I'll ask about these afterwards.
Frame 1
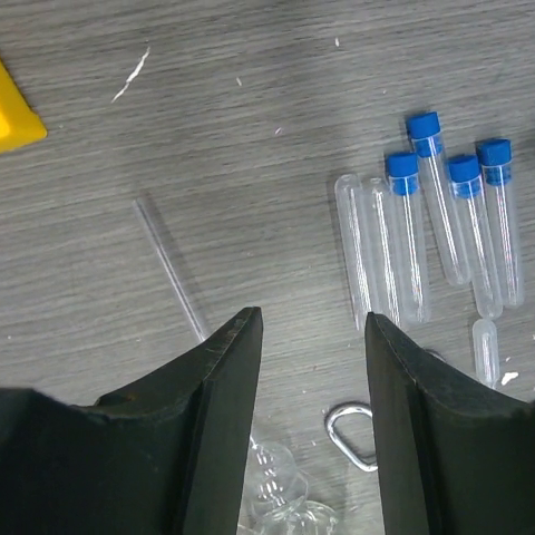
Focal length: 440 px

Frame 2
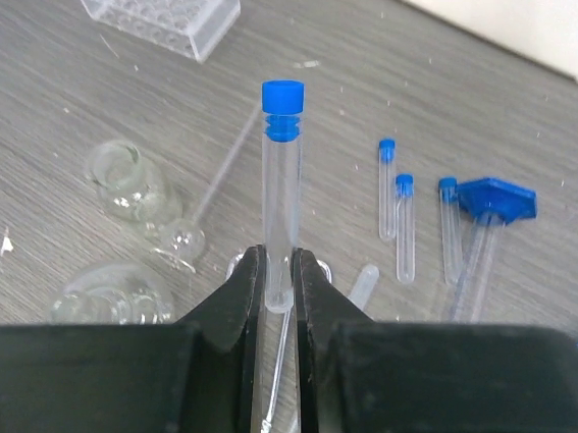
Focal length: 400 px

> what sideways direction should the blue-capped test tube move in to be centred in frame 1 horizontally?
left
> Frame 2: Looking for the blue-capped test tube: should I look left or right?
right
